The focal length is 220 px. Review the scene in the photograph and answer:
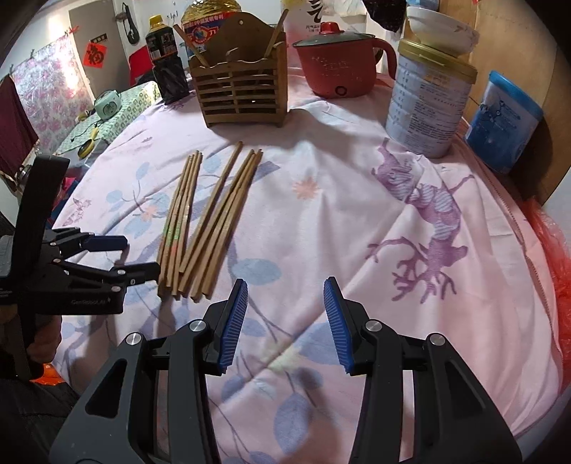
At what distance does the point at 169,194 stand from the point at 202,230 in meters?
0.09

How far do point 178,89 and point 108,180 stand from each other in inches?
12.38

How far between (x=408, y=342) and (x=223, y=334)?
6.9cm

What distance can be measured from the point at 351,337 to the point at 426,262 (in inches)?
6.73

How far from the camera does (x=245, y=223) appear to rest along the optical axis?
0.746ft

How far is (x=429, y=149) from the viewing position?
27.5cm

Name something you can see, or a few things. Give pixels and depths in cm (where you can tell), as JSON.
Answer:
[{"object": "dark sauce bottle", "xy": [164, 60], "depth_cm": 35.6}, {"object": "blue tub", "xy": [503, 121]}, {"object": "red electric pot", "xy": [339, 64], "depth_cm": 30.6}, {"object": "slatted wooden utensil holder", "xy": [242, 93], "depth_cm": 29.0}, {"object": "oil jug", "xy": [207, 21]}, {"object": "pink floral tablecloth", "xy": [357, 228], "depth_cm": 21.7}]

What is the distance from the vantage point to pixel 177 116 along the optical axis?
0.40 m

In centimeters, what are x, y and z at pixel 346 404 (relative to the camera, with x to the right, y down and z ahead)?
(4.7, 13.7, 12.6)

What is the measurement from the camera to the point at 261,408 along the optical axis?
0.417ft

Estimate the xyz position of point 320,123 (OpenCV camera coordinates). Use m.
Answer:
(0.056, -0.174, 0.331)

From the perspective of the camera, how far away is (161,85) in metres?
0.41

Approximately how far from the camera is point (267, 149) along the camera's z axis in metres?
0.30

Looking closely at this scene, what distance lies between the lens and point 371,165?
273 millimetres

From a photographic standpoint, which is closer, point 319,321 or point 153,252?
point 319,321

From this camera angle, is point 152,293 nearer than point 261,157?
Yes

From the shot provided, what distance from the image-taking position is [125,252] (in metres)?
0.21

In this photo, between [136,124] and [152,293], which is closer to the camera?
[152,293]
